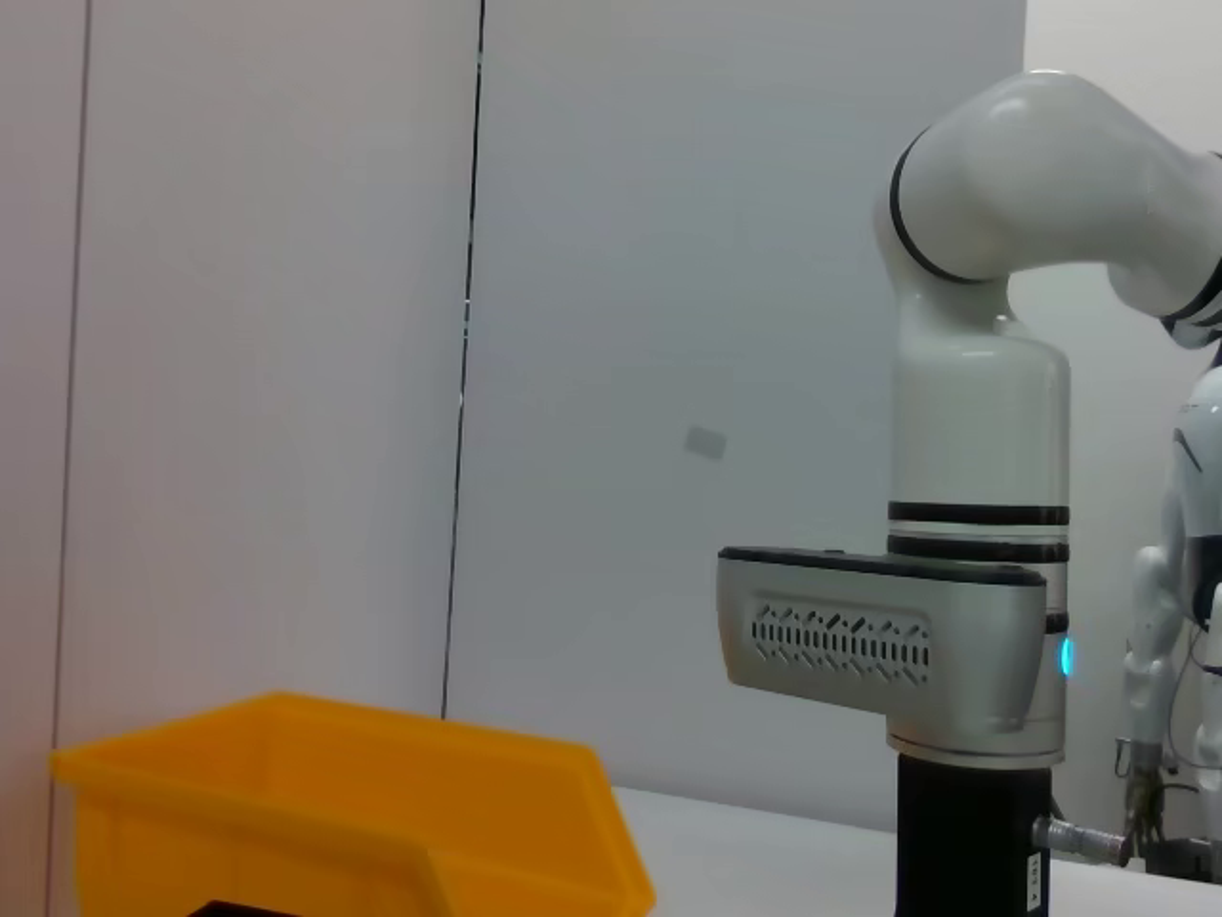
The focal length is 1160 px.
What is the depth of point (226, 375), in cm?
63.0
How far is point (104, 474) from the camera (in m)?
0.552
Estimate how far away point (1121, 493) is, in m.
2.394
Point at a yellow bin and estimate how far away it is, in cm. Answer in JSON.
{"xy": [243, 820], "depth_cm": 43.7}
